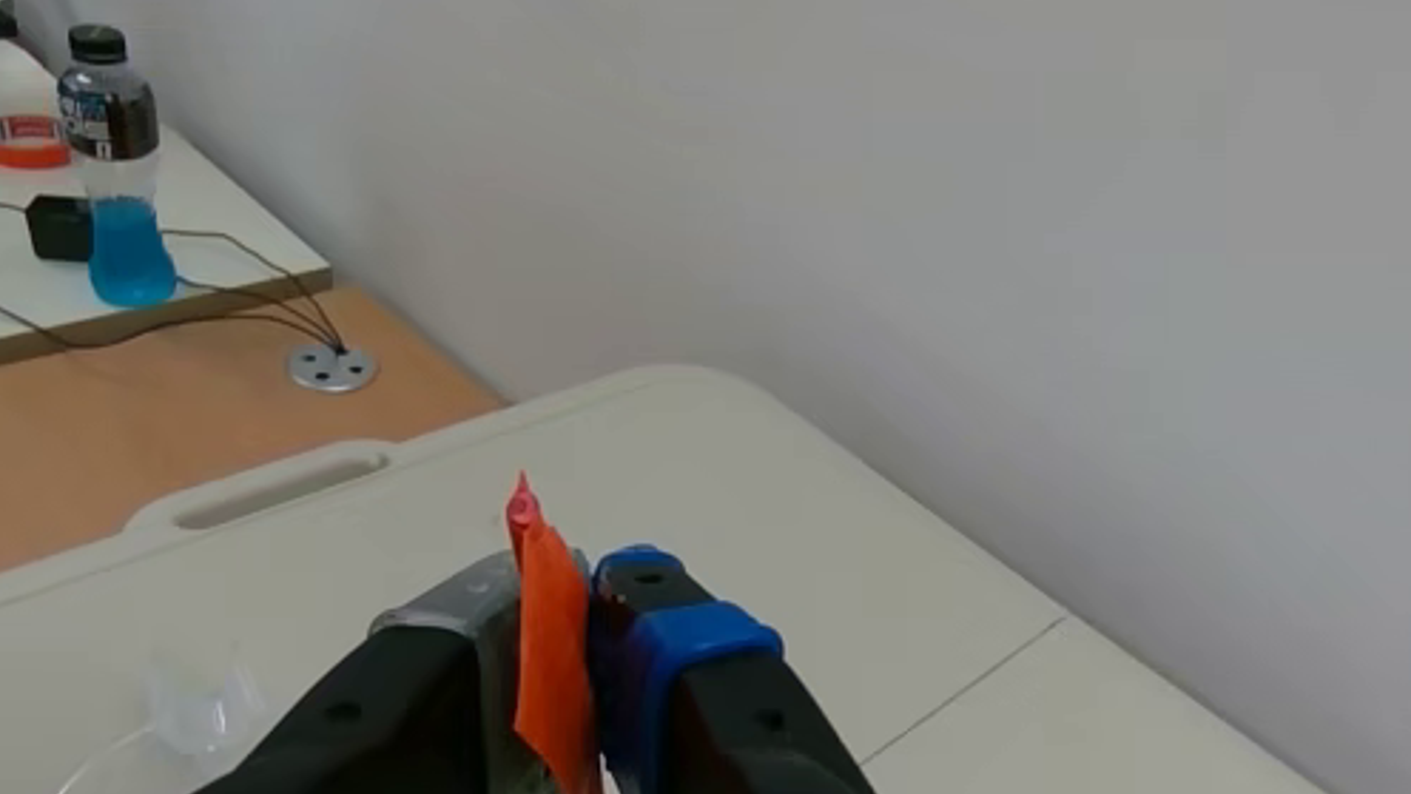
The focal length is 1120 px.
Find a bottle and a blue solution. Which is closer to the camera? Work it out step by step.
Bottle: at (106, 101), depth: about 84.1 cm
Blue solution: at (132, 271), depth: about 95.0 cm
Depths: 84.1 < 95.0
Closer to the camera: bottle
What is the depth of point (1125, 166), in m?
0.523
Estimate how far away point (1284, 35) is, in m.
0.457
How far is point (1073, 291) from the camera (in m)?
0.565
